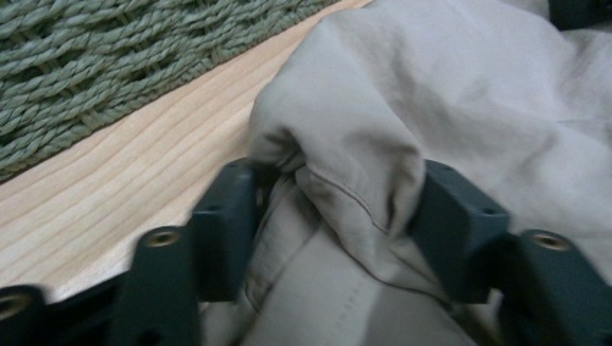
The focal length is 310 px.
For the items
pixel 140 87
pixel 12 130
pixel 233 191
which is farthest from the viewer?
pixel 140 87

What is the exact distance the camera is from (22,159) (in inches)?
4.16

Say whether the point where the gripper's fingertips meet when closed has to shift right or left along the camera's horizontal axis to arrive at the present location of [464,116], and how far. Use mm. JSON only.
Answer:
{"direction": "right", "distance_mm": 43}

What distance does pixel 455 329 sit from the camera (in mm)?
81

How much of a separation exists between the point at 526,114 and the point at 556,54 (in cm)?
5.8

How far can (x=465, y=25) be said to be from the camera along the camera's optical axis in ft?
0.428

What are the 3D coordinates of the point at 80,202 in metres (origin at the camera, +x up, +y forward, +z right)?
(-0.010, 0.106, -0.077)

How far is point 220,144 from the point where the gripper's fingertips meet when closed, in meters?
0.047

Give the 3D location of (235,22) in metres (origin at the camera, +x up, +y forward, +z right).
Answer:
(0.064, 0.133, -0.030)

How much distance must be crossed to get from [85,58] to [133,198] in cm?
4.8

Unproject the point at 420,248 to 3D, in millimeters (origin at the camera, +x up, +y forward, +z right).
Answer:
(-21, 88, 32)

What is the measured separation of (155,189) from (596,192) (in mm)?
147

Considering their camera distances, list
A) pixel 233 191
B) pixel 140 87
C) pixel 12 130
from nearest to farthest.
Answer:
pixel 233 191 → pixel 12 130 → pixel 140 87

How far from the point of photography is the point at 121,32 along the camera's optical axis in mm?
103

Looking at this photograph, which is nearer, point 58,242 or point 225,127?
point 58,242

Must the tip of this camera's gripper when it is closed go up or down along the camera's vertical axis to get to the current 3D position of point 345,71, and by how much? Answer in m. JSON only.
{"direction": "up", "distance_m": 0.038}

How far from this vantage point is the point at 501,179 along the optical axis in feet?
0.338

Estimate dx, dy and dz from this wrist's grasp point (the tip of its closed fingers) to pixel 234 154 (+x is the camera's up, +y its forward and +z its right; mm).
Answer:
(14, 6, -37)

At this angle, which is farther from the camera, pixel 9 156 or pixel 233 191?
pixel 9 156

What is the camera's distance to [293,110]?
0.086 metres

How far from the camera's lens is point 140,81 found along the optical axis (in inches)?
4.66

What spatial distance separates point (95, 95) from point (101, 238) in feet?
0.164

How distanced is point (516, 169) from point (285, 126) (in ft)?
0.259

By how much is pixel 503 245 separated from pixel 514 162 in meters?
0.048

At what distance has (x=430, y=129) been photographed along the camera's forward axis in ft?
0.345

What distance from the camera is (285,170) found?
94 mm

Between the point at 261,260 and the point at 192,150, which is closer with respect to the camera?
the point at 261,260
